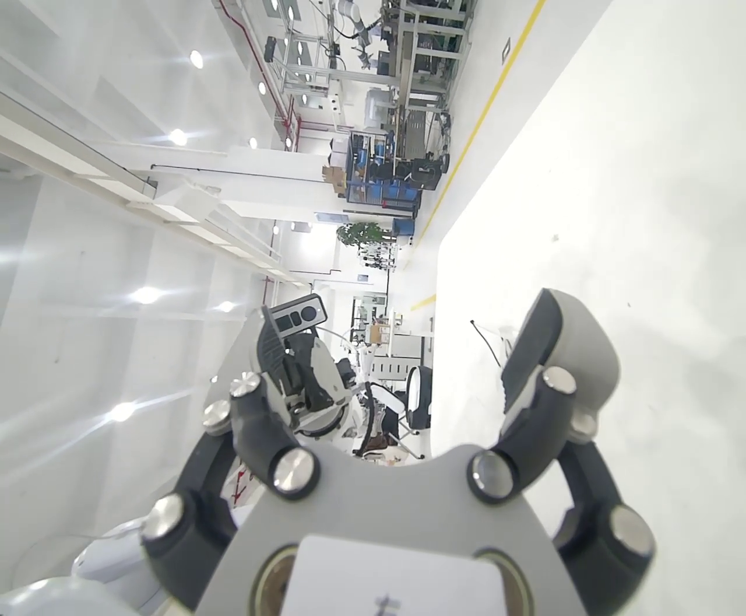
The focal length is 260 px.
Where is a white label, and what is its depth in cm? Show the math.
Position in the image: (338, 576)
Endpoints: (291, 575), (500, 575)
Apparent size = 500 - 291 = 209 px
Physical size ~ 3.6 cm
Distance from the camera = focal length * physical size / apparent size = 260 * 3.6 / 209 = 4.5 cm
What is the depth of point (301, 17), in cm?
407.8
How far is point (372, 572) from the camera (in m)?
0.045
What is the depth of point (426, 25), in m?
2.969
